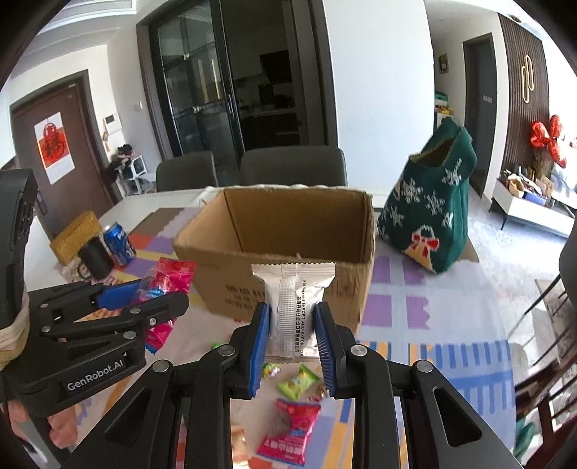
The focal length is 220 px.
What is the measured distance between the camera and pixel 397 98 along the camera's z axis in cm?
95.4

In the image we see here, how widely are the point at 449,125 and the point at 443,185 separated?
0.376 ft

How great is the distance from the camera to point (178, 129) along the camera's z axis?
159.8 centimetres

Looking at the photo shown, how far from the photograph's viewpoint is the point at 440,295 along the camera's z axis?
30.8 centimetres

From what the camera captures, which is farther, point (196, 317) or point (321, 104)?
point (321, 104)

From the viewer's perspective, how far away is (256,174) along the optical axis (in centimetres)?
74.3

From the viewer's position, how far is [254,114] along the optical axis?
304.5 cm

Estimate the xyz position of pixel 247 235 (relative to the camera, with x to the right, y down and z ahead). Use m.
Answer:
(-0.081, -0.024, 0.399)

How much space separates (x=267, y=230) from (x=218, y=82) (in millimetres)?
1564

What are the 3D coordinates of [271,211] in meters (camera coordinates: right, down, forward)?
(-0.033, -0.059, 0.350)

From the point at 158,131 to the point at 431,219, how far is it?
211.3cm

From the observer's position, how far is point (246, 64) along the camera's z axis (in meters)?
2.585

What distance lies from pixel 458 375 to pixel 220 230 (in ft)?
1.406

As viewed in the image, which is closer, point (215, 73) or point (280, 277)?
point (280, 277)

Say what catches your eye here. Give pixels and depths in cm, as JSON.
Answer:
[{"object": "green bag", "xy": [429, 220], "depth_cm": 30.5}, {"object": "white snack pack", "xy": [293, 307], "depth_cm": 11.5}]

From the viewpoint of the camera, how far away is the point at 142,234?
1.949 ft

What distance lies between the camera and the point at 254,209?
0.356 meters

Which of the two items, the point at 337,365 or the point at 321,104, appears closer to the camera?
the point at 337,365
